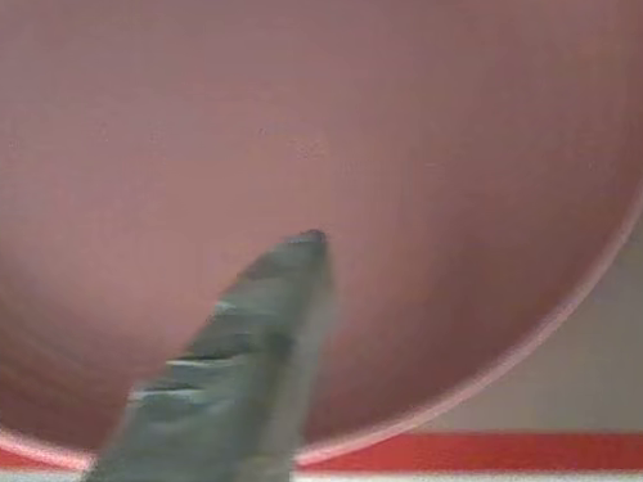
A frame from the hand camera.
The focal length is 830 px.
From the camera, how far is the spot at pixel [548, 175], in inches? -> 7.8 inches
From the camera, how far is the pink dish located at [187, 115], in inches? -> 9.0 inches
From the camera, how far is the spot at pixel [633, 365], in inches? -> 7.2 inches
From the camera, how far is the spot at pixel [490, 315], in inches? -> 7.1 inches
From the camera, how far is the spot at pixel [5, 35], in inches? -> 9.4 inches
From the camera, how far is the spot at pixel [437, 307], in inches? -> 7.4 inches
